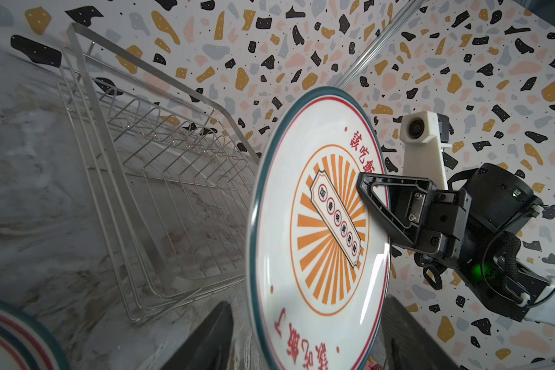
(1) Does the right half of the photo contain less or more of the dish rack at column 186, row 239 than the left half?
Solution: less
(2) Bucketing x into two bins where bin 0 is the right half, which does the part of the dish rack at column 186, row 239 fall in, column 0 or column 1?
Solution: column 1
